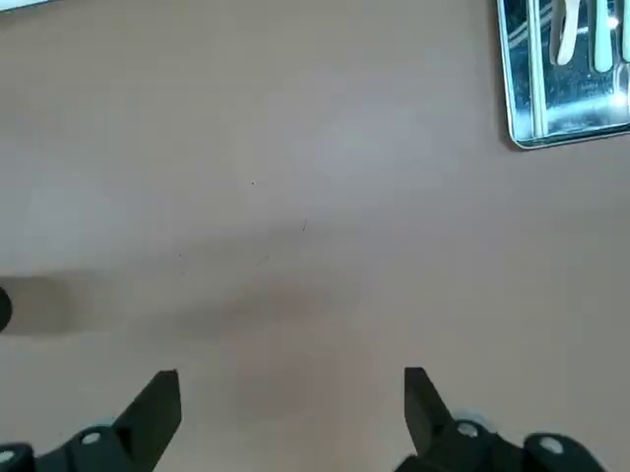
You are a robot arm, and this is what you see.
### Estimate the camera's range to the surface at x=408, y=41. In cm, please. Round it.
53 centimeters

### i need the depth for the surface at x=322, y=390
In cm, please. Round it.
60 centimeters

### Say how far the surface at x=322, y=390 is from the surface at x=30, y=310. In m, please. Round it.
0.47 meters

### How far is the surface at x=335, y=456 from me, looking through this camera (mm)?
612 millimeters

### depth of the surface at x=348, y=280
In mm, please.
574 millimeters

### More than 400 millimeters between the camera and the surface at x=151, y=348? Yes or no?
yes

